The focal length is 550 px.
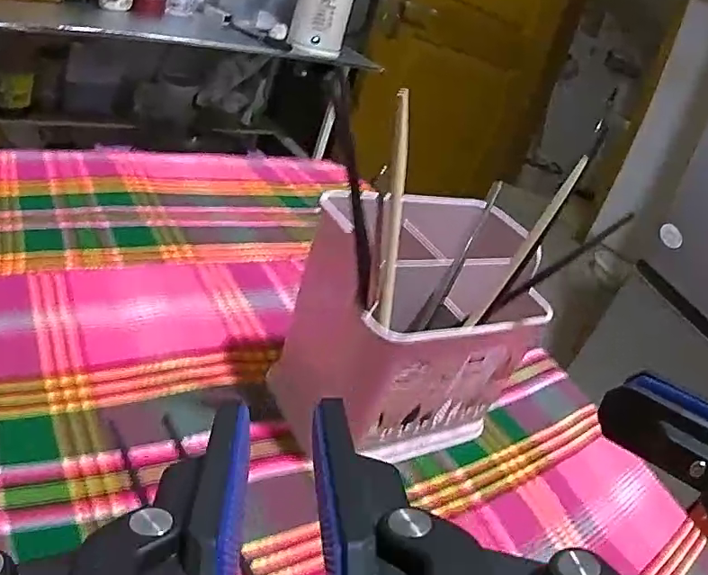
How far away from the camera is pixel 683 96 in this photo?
2.44m

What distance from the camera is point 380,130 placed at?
5.577 ft

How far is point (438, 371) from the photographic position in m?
0.31

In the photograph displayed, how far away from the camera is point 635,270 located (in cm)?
115.7

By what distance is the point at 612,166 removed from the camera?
113.99 inches

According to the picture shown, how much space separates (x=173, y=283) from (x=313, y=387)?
16.0cm

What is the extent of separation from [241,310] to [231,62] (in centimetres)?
124.1

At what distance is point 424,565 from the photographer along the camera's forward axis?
0.231 feet

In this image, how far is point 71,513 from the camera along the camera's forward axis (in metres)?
0.24

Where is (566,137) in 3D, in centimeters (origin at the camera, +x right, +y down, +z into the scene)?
(155.1, -105.7, 368.0)

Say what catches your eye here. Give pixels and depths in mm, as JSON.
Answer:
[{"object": "pink divided utensil holder", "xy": [419, 363], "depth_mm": 297}]

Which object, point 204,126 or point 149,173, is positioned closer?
point 149,173

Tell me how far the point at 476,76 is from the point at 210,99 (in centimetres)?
90.9

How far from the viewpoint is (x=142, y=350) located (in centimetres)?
34.8

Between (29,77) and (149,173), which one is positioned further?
(29,77)

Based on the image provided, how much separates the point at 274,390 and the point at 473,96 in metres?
1.72

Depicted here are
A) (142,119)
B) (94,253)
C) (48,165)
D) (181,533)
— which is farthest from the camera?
(142,119)

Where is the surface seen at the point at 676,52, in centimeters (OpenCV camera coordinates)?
(177.3, -122.2, 241.3)
